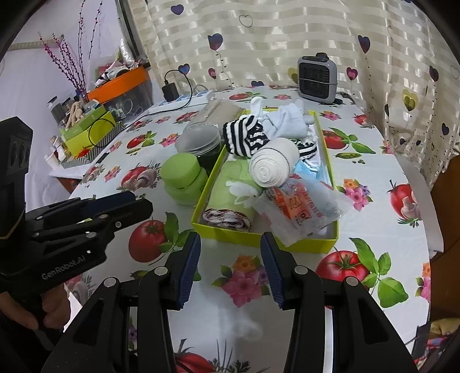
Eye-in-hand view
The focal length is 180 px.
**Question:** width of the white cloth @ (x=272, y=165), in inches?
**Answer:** About 1.6 inches across.

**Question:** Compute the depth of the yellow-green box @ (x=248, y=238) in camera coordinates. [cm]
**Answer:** It's 17.6 centimetres away.

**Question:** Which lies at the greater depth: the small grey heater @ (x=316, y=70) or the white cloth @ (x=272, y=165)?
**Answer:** The small grey heater, by depth.

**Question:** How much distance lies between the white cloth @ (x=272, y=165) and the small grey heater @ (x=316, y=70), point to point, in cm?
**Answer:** 38.8 centimetres or so.

